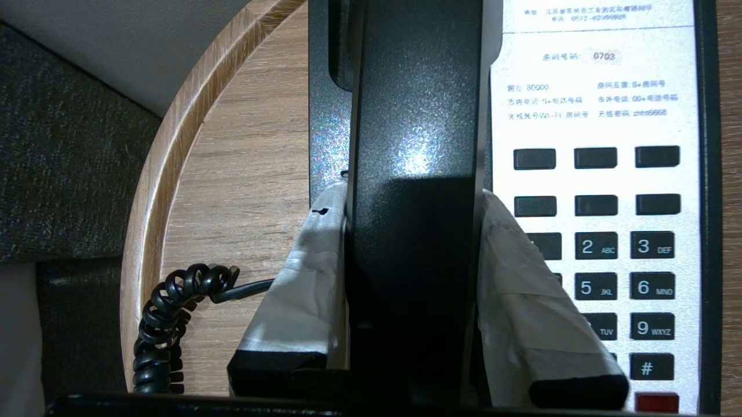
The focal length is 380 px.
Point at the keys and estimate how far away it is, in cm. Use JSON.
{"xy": [596, 249], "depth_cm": 13.5}
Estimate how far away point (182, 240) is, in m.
0.19
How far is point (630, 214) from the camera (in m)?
0.14
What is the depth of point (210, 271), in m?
0.17
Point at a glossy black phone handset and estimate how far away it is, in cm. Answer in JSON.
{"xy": [415, 116], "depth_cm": 9.9}
